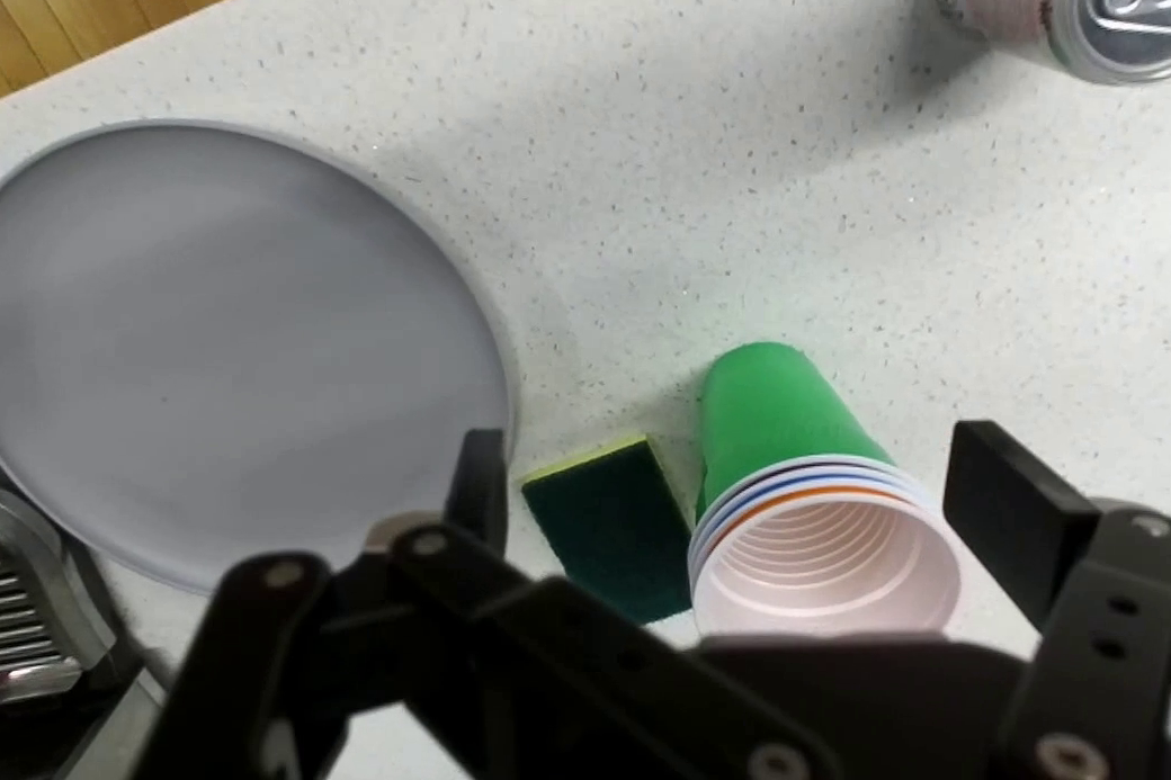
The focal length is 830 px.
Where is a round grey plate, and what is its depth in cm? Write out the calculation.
Location: (232, 373)
Endpoints: (9, 178), (399, 511)
Apparent span = sqrt((399 - 9)^2 + (511 - 178)^2) = 513 px
True span: about 23.2 cm
Distance = focal length * true span / apparent span = 830 * 23.2 / 513 = 37.5 cm
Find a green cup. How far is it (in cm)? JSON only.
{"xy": [777, 418], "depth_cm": 31.1}
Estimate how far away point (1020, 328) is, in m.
0.387
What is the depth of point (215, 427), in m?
0.421
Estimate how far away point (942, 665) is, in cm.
9.2
